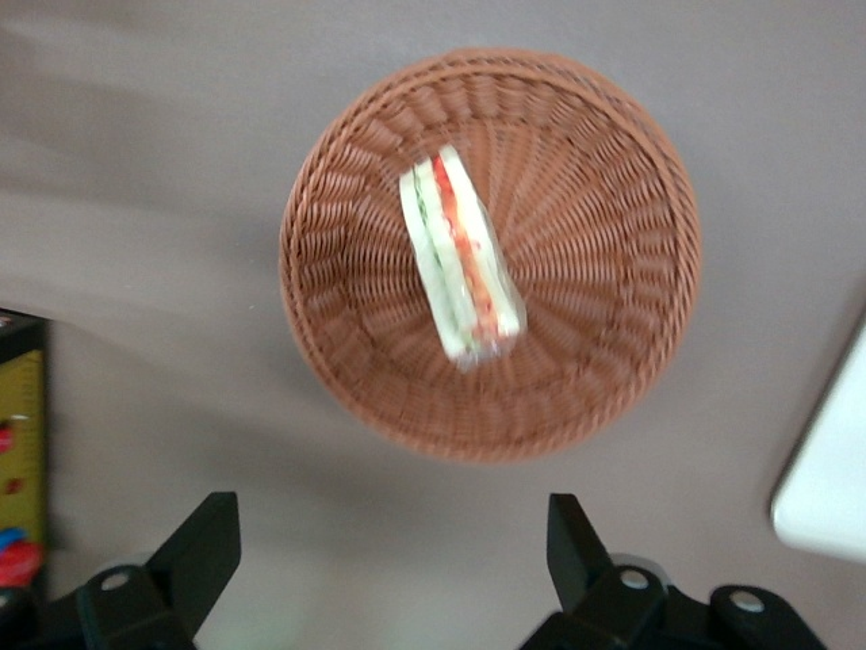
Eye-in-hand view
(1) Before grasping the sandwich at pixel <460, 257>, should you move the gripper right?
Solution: yes
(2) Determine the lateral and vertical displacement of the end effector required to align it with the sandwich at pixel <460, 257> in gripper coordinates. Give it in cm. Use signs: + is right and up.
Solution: (2.8, 7.0)
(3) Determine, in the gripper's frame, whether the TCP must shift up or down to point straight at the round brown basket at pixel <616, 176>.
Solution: up
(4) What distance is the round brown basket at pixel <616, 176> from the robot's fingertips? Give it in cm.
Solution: 30.3
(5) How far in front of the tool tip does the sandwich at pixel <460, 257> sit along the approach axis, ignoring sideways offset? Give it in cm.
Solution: 17.4
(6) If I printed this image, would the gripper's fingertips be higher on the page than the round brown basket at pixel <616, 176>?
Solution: no
